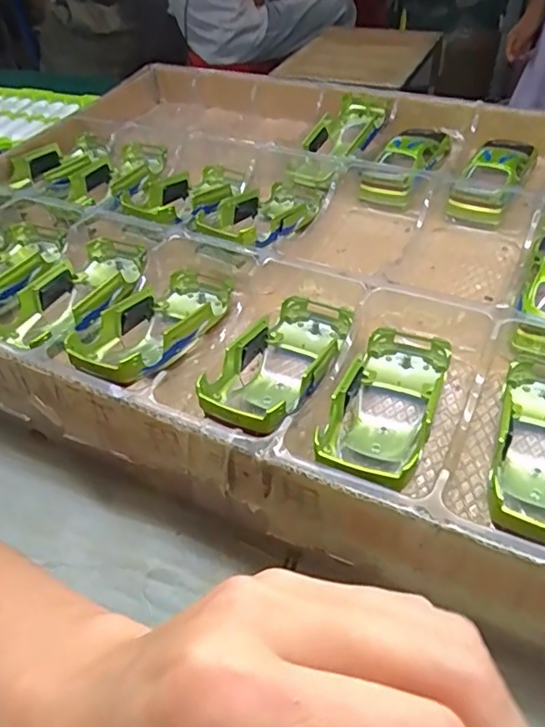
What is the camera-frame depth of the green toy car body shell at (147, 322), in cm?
38.1
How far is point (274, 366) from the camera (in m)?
0.330
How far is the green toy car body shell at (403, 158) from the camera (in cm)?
52.4
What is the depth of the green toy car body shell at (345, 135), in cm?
54.9
